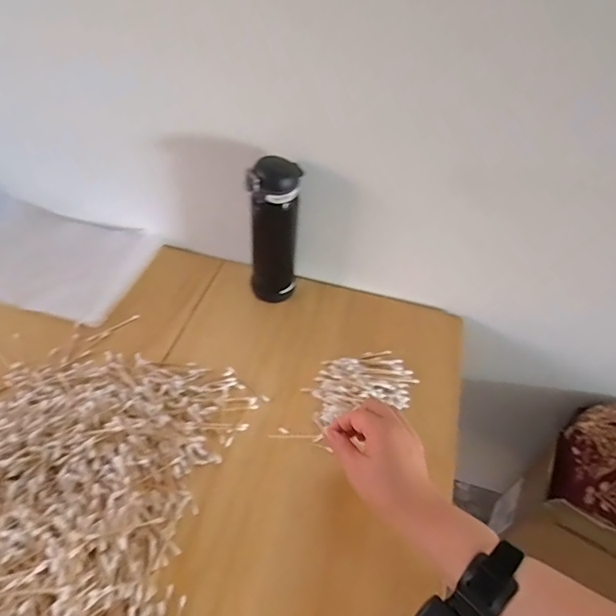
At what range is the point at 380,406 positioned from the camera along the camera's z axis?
19.62 inches

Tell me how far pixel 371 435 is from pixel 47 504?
331 mm

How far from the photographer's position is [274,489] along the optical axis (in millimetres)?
531

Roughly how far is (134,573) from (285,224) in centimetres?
42.1

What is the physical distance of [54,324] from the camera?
65.5 centimetres

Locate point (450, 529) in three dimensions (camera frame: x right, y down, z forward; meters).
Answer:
(0.125, 0.194, 0.419)

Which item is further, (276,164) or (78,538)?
(276,164)

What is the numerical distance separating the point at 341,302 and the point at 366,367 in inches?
4.74

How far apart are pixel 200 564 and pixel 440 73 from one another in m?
0.552

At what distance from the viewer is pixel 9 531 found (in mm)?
440

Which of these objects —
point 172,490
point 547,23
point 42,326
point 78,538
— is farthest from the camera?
point 42,326

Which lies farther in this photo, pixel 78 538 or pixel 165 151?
pixel 165 151

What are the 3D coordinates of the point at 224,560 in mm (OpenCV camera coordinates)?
(-84, 253, 480)

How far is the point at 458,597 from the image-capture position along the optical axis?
0.397 meters

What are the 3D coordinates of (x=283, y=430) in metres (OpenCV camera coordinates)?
(-0.029, 0.146, 0.572)

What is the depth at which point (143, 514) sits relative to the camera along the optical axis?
48.2 cm

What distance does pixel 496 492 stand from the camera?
102.2 centimetres

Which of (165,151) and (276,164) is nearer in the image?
(276,164)

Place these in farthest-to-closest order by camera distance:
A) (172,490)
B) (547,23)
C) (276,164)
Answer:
(276,164) → (172,490) → (547,23)

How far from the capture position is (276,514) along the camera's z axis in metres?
0.516

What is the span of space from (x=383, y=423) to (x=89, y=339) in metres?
0.411

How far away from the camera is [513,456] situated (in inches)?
39.69

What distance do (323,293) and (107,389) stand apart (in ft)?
1.066
